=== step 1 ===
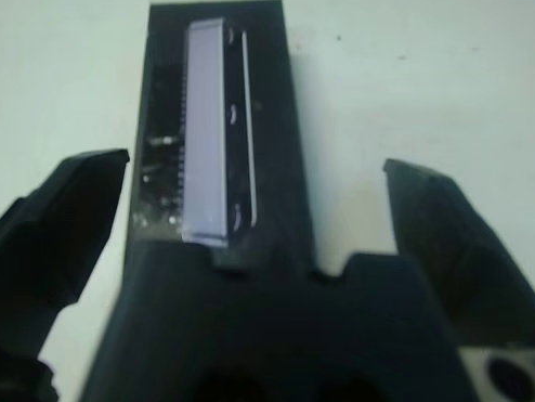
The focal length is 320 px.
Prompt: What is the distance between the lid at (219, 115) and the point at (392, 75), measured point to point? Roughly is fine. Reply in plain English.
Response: A straight line from the lid at (219, 115) to the point at (392, 75) would be 0.09 m long.

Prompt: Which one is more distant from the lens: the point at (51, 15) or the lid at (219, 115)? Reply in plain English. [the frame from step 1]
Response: Out of the point at (51, 15) and the lid at (219, 115), the one further from the camera is the point at (51, 15).

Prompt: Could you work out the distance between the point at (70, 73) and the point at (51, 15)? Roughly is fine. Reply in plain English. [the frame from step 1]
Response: The segment joining the point at (70, 73) and the point at (51, 15) has a length of 0.05 m.

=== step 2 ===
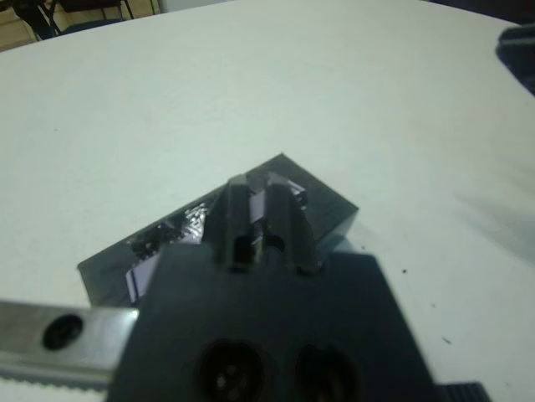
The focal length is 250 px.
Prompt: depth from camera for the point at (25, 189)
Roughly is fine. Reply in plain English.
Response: In this image, the depth of the point at (25, 189) is roughly 0.15 m.

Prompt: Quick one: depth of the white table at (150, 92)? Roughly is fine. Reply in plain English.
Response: From the viewpoint of this photo, the white table at (150, 92) is 0.22 m away.

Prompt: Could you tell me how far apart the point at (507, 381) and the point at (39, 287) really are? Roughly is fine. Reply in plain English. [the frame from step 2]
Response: The point at (39, 287) lies at a distance from the point at (507, 381) of about 0.19 m.

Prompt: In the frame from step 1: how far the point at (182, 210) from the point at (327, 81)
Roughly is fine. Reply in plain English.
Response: The direct distance between the point at (182, 210) and the point at (327, 81) works out to 0.10 m.

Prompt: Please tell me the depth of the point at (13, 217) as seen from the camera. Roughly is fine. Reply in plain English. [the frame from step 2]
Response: The estimated depth of the point at (13, 217) from the camera is 0.13 m.

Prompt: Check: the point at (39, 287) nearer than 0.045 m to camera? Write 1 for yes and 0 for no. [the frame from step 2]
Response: 0

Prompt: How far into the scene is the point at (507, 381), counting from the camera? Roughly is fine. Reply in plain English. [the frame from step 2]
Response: The picture puts the point at (507, 381) at a depth of 0.08 m.

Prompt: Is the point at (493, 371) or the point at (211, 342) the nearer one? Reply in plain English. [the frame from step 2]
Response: Measured from the camera, the closer of the point at (493, 371) and the point at (211, 342) is the point at (211, 342).

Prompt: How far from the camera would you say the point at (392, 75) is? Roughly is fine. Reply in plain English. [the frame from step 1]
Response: The point at (392, 75) is at a depth of 0.15 m.

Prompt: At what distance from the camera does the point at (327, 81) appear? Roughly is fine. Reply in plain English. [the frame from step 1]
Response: By my estimate, the point at (327, 81) is 0.15 m from the camera.

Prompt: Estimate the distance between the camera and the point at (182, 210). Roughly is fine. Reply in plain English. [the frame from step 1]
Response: From the lens, the point at (182, 210) is about 0.10 m away.

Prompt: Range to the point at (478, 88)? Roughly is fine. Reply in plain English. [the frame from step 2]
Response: By my estimate, the point at (478, 88) is 0.22 m from the camera.

